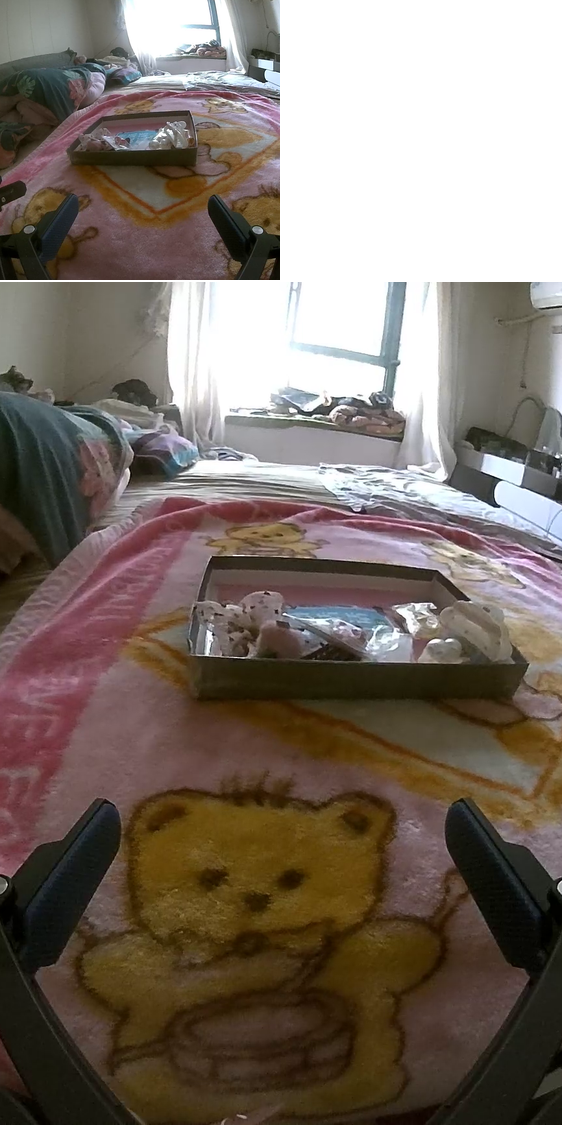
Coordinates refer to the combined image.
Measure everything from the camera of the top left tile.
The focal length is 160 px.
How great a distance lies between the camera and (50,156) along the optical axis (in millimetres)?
439

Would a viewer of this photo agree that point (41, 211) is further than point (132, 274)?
Yes

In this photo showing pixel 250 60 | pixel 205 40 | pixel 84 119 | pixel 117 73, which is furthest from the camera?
pixel 205 40

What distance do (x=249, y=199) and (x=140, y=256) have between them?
18.1 cm

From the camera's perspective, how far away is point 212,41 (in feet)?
7.436

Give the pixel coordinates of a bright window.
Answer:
(171,9)

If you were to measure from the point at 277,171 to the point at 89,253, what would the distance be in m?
0.357

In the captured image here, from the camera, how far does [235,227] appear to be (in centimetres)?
6.7

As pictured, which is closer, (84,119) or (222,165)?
(222,165)

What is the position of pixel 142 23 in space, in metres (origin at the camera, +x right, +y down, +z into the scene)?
(0.033, -2.132, 2.357)

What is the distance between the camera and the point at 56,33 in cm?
174.8

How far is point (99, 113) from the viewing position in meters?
0.731

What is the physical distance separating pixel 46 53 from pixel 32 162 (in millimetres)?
1983

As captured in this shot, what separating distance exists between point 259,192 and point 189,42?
3.331m

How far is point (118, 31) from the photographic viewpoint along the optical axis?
2.472 m

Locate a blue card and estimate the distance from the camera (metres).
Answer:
[140, 136], 0.439 metres

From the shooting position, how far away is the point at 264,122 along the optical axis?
409 millimetres

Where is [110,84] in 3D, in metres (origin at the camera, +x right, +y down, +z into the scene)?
(-0.267, -0.513, 1.389)

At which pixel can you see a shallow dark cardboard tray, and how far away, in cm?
(134, 160), 32.4 cm

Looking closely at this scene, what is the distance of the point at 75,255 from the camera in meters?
0.162
